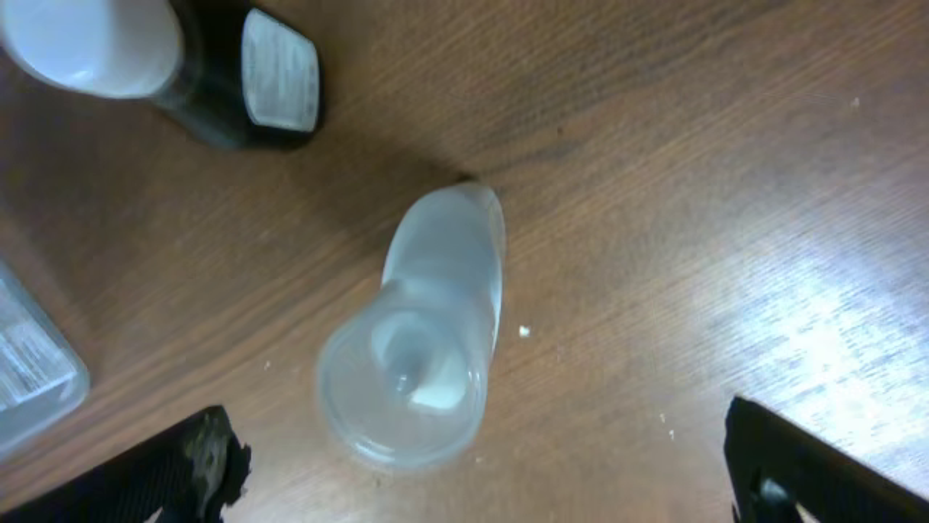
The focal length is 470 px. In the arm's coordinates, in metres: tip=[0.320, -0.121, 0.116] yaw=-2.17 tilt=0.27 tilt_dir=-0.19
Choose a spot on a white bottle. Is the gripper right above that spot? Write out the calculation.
White bottle: pixel (404, 361)
Spot straight below the gripper: (460, 428)
Gap right in the image ≈ -0.012 m
Gap up in the image ≈ 0.015 m
Image right, in the arm's axes = (cos(yaw), sin(yaw)) = (cos(-2.17), sin(-2.17)) = (-0.564, -0.826)
Image up, in the arm's axes = (-sin(yaw), cos(yaw)) = (0.826, -0.564)
Move = gap right × image right + gap up × image up = -0.012 × (-0.564, -0.826) + 0.015 × (0.826, -0.564) = (0.019, 0.001) m
Target = tip + move = (0.320, -0.121) + (0.019, 0.001) = (0.339, -0.120) m
Distance to move = √(0.019² + 0.001²) = 0.019 m
Lined up (within 0.02 m)? 0.019 < 0.02, so yes
